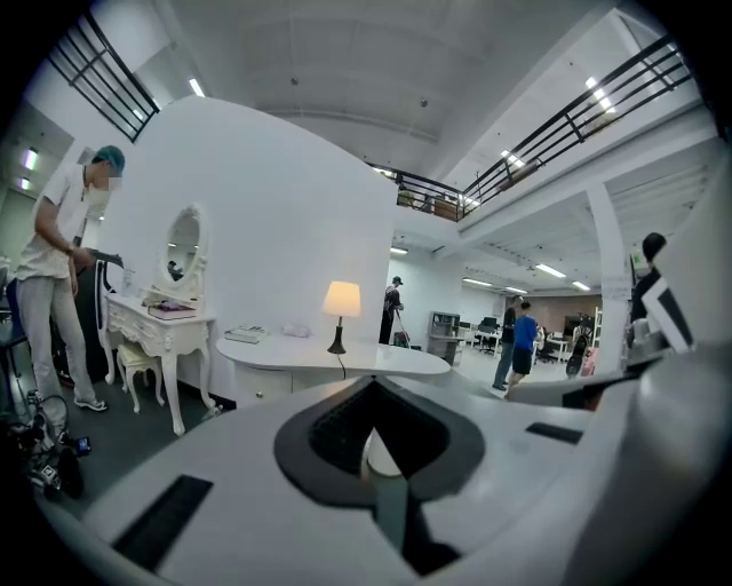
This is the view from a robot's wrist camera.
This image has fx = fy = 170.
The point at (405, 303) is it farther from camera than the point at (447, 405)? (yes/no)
Yes

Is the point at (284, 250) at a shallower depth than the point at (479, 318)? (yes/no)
Yes

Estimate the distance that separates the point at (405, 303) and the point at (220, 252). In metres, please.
3.81 m

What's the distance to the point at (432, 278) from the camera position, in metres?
4.36 m

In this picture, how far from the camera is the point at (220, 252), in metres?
1.09 m

